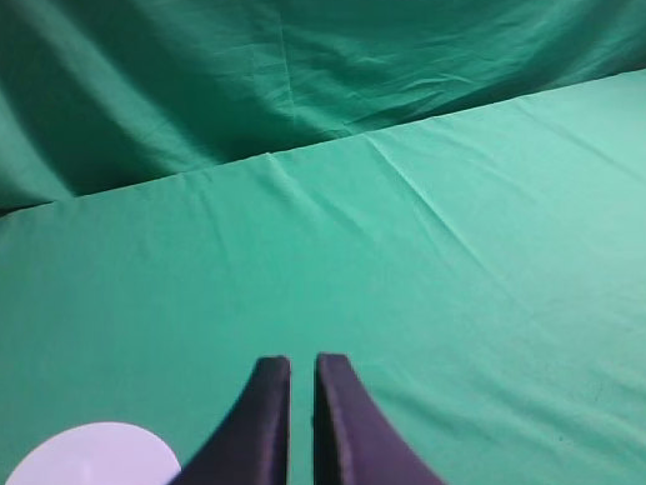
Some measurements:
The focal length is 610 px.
The z-distance from the camera to point (41,411) is 46.8 cm.
The z-distance from the camera to point (98,85) is 67.4 cm.
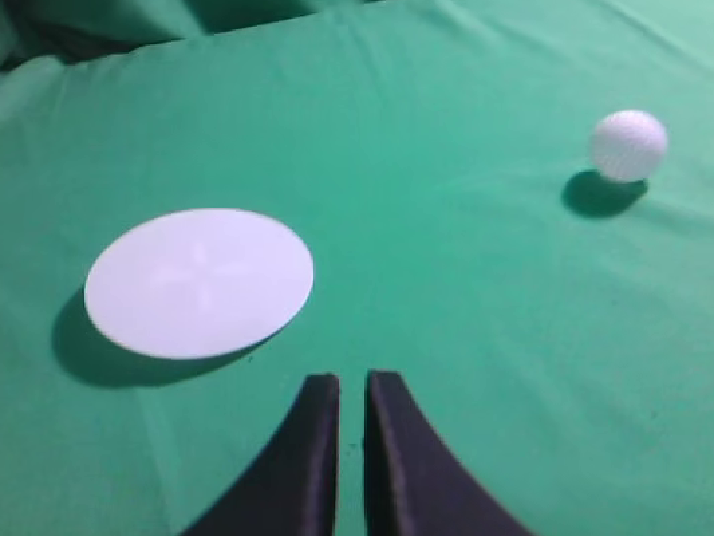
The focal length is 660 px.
The z-distance from the camera to point (576,497) is 24.2 cm.
The z-distance from the camera to point (215,194) is 42.6 cm.
